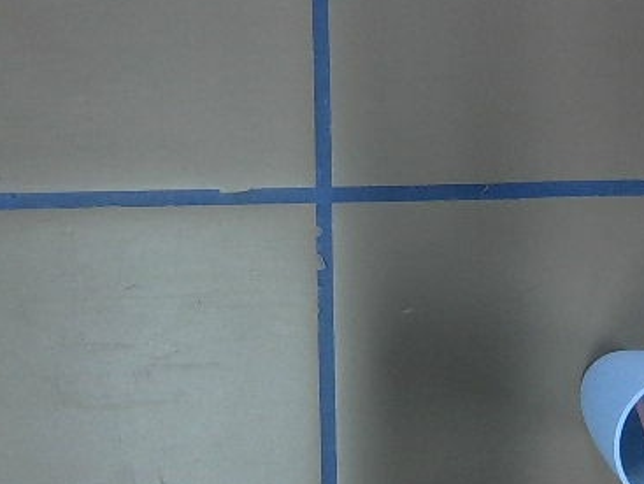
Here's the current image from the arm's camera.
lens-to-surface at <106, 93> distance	50.5 centimetres
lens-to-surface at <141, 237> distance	51.2 centimetres
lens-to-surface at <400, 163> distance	50.4 centimetres
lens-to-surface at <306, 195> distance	50.7 centimetres
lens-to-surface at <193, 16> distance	49.9 centimetres
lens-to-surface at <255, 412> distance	52.0 centimetres
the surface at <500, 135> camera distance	50.1 centimetres
